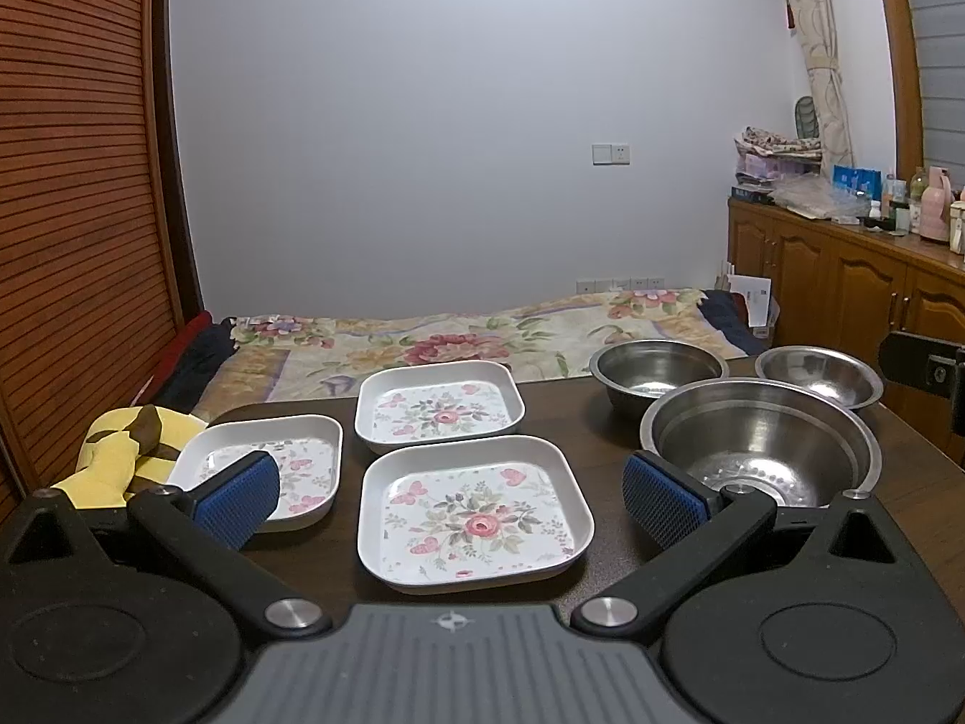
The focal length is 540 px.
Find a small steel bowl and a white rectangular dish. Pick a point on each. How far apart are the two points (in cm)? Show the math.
Small steel bowl: at (831, 373), depth ≈ 44.4 cm
White rectangular dish: at (469, 513), depth ≈ 36.0 cm
Offset in the image plane ≈ 38.1 cm
Depth offset = 44.4 − 36.0 = 8.4 cm
Distance = √(offset in the image plane² + depth offset²) = √(38.1² + 8.4²) = 39.0 cm
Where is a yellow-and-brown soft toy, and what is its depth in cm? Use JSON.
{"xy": [129, 451], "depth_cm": 55.3}
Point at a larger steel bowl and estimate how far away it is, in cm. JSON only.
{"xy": [780, 438], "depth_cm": 35.6}
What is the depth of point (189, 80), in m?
2.002
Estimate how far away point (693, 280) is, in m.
2.350
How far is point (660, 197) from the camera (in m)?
2.220
